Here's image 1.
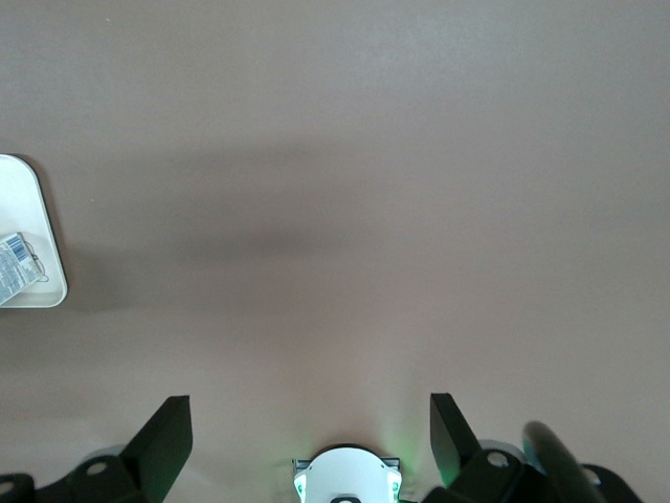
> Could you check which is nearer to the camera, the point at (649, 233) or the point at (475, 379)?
the point at (649, 233)
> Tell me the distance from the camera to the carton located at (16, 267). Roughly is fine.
53 centimetres
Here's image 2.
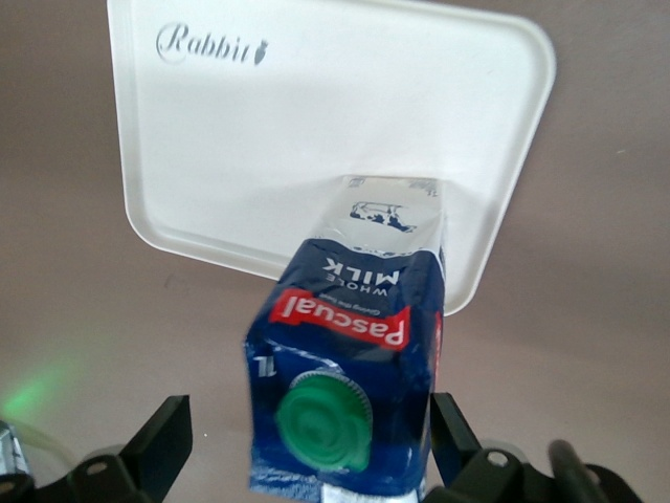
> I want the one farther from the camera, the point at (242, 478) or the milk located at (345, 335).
the point at (242, 478)
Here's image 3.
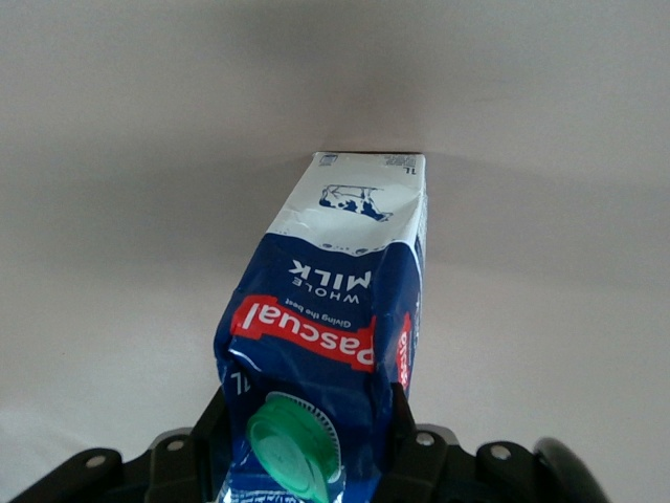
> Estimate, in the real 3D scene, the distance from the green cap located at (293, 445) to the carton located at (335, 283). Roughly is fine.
6 centimetres
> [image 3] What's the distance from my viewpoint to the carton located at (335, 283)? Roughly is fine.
16 centimetres
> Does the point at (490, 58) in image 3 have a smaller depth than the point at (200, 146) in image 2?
yes
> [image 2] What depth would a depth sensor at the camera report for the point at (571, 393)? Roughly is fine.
35 centimetres
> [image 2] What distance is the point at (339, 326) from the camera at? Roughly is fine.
14 centimetres
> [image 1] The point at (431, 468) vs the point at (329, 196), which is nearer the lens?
the point at (329, 196)
